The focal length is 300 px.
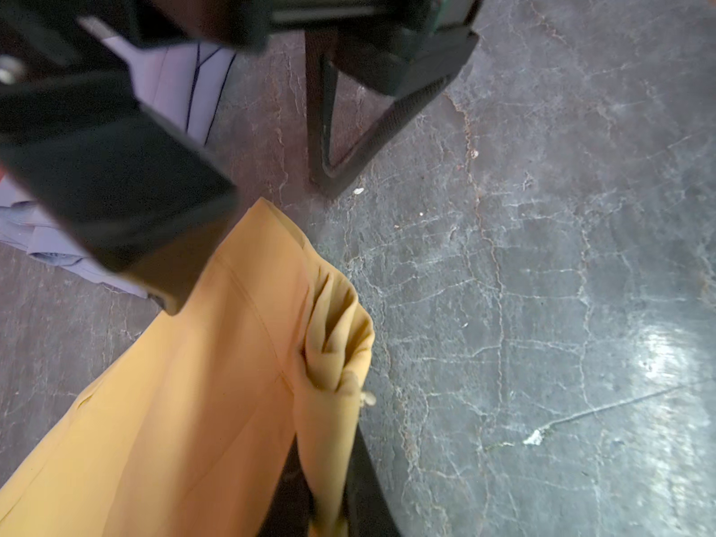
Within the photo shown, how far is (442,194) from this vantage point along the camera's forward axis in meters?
0.170

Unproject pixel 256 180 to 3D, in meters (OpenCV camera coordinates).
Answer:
(-0.073, -0.059, 0.208)

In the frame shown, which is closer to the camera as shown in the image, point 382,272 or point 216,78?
point 382,272

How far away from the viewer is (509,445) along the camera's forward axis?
5.29 inches

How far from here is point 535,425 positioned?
5.28 inches

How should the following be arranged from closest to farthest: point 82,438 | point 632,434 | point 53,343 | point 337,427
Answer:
point 337,427 < point 632,434 < point 82,438 < point 53,343

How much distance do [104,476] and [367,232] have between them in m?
0.199

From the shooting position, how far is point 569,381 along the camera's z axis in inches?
5.32

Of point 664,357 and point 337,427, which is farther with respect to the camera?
point 664,357

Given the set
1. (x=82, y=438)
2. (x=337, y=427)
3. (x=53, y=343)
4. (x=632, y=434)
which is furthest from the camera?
(x=53, y=343)

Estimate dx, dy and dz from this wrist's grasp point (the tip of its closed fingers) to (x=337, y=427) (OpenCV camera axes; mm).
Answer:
(4, -7, -9)

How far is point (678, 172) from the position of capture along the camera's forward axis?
0.472 feet

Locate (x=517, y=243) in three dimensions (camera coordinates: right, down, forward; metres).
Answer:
(0.075, -0.011, 0.154)

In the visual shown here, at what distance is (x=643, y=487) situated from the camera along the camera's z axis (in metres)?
0.122

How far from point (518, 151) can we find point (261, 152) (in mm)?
162

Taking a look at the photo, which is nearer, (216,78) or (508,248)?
(508,248)

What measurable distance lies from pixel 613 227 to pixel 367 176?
11.9cm

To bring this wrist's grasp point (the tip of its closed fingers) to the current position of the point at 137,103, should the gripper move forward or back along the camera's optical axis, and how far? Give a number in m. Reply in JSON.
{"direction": "back", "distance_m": 0.052}

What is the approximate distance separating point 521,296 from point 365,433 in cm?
9.5

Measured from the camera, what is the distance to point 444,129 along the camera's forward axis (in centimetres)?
17.9

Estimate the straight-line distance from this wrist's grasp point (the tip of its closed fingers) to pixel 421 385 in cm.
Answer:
6.7

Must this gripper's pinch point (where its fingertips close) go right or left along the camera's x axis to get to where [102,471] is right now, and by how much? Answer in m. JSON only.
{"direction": "left", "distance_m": 0.137}

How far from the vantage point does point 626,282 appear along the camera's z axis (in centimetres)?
13.9

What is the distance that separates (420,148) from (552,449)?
148 mm

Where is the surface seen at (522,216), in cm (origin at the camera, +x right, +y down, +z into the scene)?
(7.9, -2.4, 15.6)

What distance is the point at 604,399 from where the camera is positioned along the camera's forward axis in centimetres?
13.1

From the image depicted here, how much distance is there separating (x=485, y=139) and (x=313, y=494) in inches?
6.75
